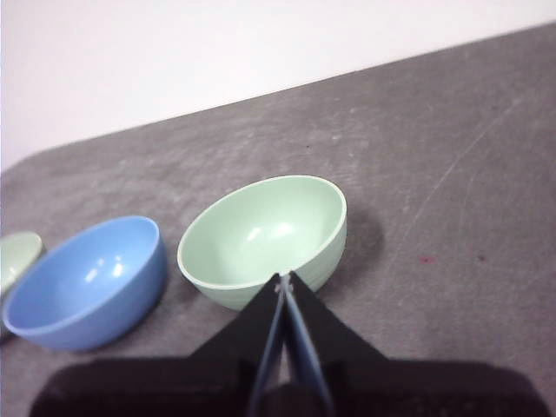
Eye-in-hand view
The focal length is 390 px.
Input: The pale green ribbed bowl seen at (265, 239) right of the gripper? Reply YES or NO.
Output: NO.
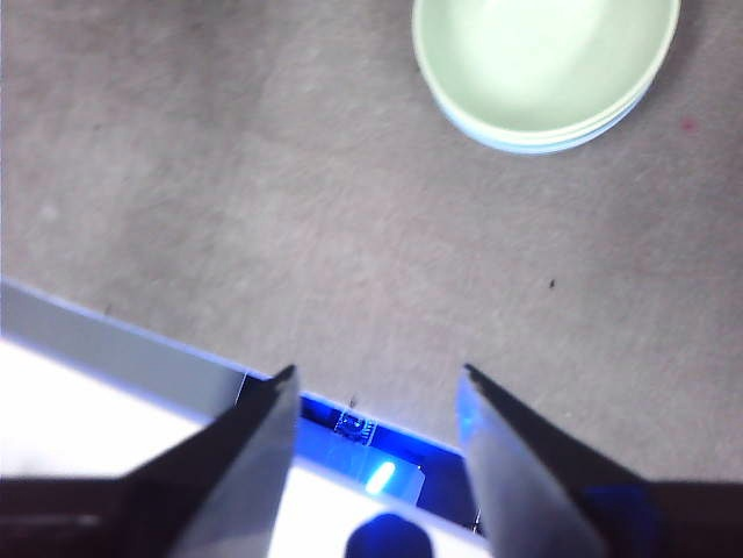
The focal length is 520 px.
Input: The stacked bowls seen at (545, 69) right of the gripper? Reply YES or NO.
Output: YES.
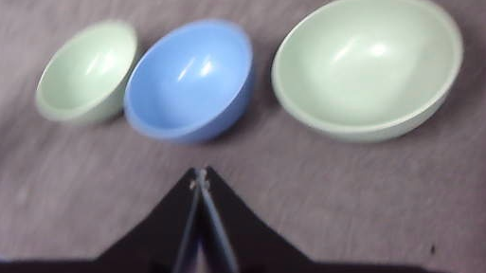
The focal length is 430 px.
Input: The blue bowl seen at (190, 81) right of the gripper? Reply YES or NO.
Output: NO.
